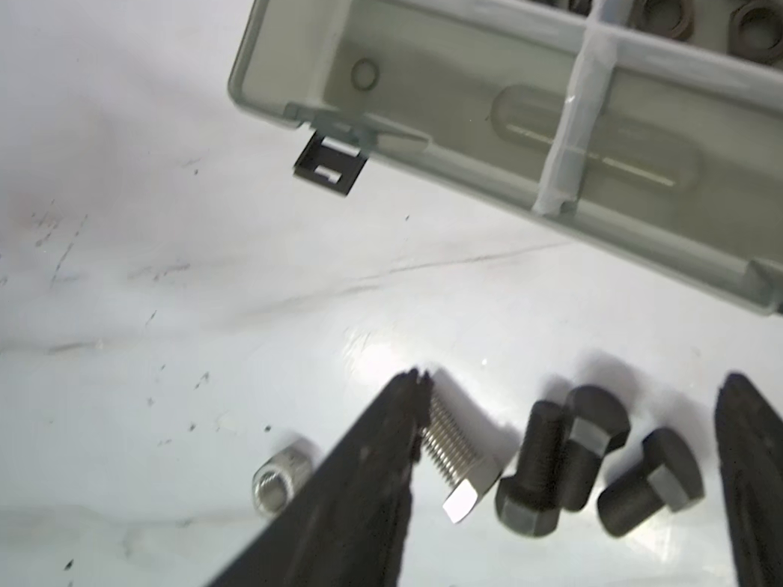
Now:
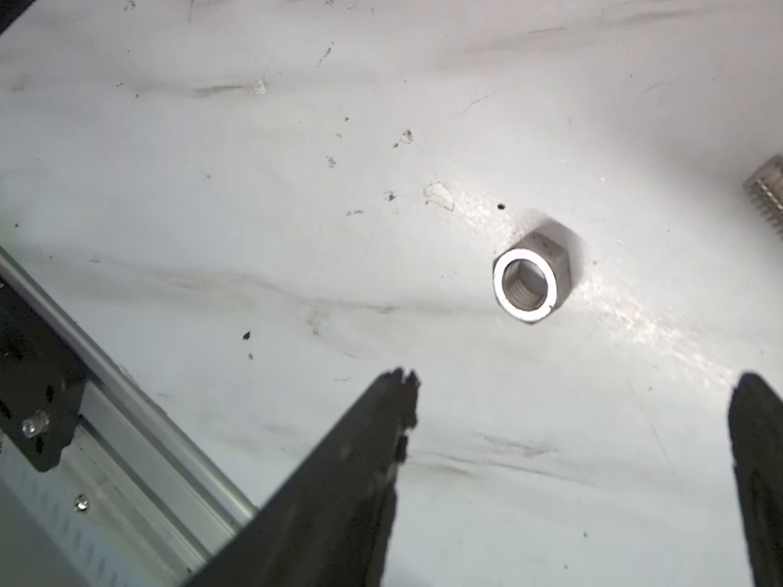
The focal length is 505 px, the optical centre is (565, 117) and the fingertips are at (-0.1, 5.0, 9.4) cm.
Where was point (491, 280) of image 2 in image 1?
[252, 490]
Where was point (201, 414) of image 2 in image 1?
out of view
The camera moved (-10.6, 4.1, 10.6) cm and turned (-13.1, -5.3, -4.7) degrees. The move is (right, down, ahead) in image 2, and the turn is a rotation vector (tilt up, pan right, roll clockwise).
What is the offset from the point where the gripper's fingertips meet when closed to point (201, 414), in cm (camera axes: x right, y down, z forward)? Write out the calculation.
Same point in image 1: out of view, so can't triangulate
Estimated depth ≈ 24.3 cm
Right of the camera ≈ -17.6 cm
Down from the camera ≈ 13.5 cm
Offset = (right, down, depth) − fingertips = (-17.6, 13.5, 24.3) − (-0.1, 5.0, 9.4) = (-17.5, 8.5, 14.9) cm
Between the fingers? no
